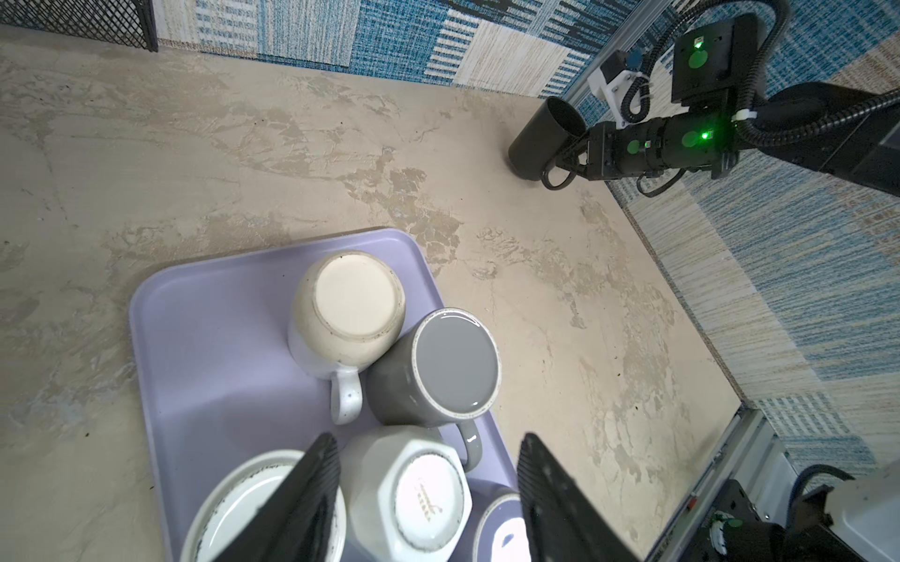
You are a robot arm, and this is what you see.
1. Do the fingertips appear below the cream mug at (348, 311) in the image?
Yes
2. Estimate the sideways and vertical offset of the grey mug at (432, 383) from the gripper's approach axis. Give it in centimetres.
Right by 0.2cm, down by 7.2cm
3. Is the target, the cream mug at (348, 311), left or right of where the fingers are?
Left
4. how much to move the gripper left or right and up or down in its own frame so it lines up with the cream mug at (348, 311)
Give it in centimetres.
Left by 5.9cm, down by 4.0cm
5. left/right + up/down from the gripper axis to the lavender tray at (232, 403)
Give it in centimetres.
Left by 15.8cm, down by 11.5cm
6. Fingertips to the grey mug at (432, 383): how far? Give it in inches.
4.8in
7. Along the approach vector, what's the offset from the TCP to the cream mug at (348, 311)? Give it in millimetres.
133mm
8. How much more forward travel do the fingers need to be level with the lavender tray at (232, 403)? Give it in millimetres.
124mm
